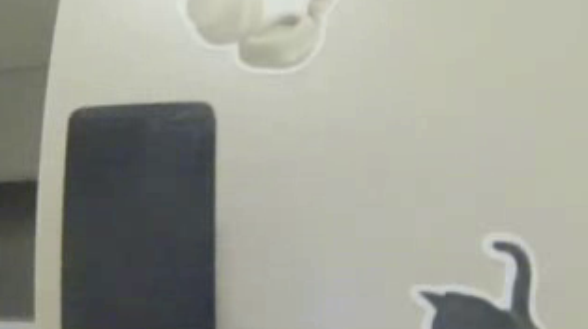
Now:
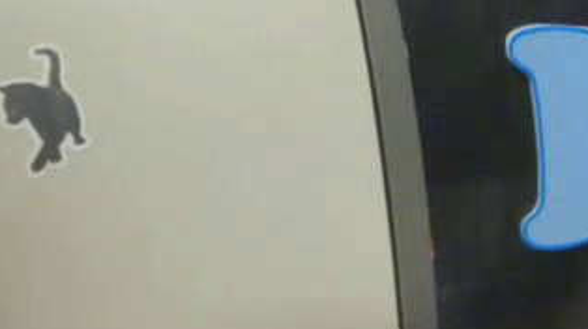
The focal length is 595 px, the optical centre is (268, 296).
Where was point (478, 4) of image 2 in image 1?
out of view
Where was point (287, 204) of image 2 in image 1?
out of view
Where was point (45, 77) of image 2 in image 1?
[512, 295]
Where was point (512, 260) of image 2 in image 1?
out of view
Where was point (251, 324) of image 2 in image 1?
out of view
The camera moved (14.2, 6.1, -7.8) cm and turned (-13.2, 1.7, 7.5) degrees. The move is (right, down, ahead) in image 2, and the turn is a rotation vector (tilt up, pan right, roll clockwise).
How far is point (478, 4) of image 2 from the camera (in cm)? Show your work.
Match in image 1: out of view, so can't triangulate
Depth by eye ≈ 53.3 cm
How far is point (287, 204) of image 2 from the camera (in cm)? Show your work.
Match in image 1: out of view, so can't triangulate
Depth by eye ≈ 22.9 cm
